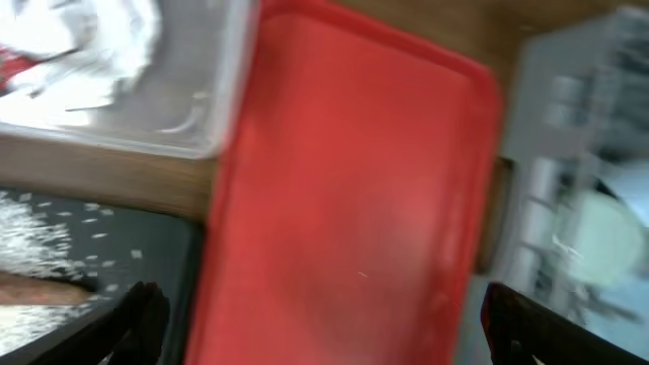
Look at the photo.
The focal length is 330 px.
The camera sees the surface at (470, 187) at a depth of 15.6 inches.
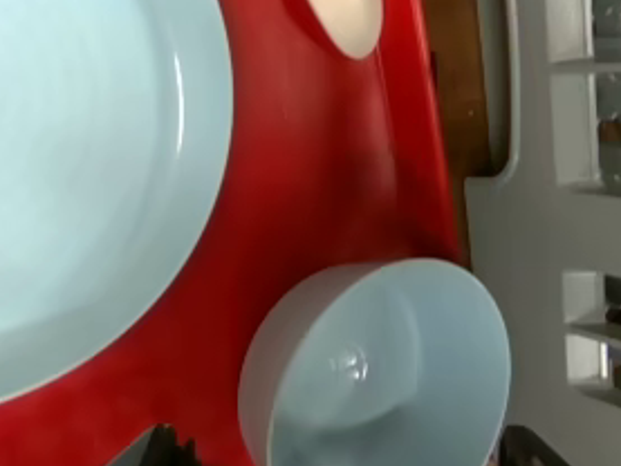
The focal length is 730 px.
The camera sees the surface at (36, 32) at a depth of 9.0 inches.
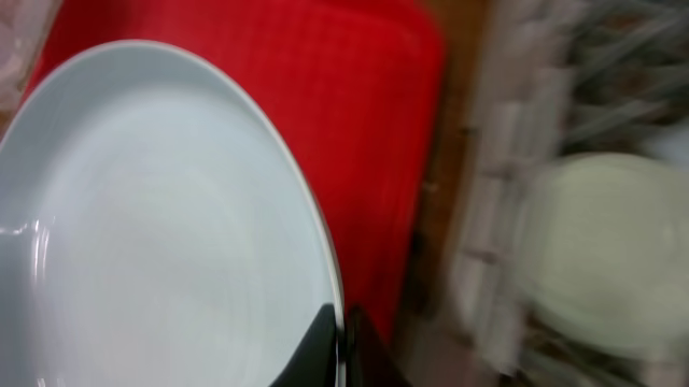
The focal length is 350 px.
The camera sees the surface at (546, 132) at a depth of 7.2 inches.
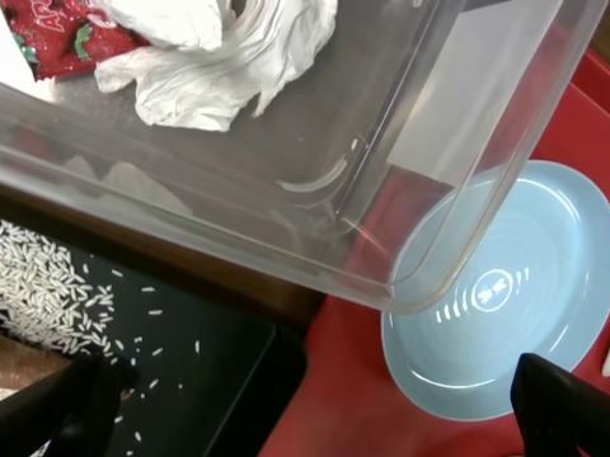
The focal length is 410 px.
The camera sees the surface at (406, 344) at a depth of 10.9 inches.
